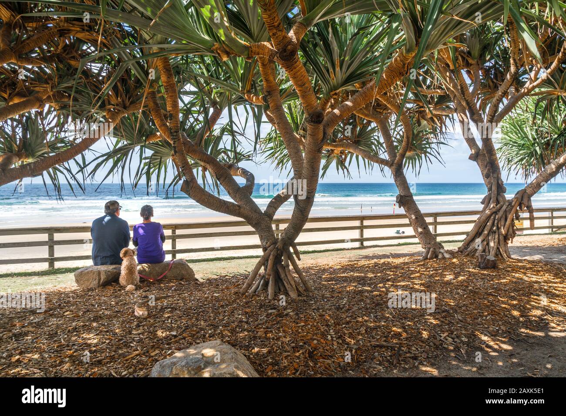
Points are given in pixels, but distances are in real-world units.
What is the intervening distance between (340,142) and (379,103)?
75 cm

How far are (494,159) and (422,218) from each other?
136 centimetres

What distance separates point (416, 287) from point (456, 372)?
142 centimetres

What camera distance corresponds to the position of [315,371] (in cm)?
206

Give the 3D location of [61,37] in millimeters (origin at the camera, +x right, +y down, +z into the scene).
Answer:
(-1722, -1326, 2506)

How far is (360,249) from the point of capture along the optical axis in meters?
8.05

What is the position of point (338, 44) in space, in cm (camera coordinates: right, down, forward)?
(42, -124, 244)

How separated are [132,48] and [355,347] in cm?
232

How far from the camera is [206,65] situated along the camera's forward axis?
3301 millimetres

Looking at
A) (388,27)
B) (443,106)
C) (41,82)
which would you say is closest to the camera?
(388,27)

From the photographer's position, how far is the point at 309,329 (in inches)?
96.7

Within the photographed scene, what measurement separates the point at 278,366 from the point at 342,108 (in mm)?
1883

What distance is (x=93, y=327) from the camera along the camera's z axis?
8.35 ft

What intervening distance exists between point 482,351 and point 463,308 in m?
0.66

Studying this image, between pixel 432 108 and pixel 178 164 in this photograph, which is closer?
pixel 178 164

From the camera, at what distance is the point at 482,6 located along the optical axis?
1.75 m

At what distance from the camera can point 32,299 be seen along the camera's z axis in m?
3.38

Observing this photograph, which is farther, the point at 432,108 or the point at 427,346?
the point at 432,108

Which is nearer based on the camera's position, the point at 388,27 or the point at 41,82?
the point at 388,27

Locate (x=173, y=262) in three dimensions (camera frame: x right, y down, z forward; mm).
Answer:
(-1444, 721, 4258)

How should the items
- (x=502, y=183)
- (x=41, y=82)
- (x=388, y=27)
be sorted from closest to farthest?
(x=388, y=27)
(x=41, y=82)
(x=502, y=183)

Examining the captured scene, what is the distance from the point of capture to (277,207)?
3.54 metres

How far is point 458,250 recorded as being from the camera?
16.6 feet
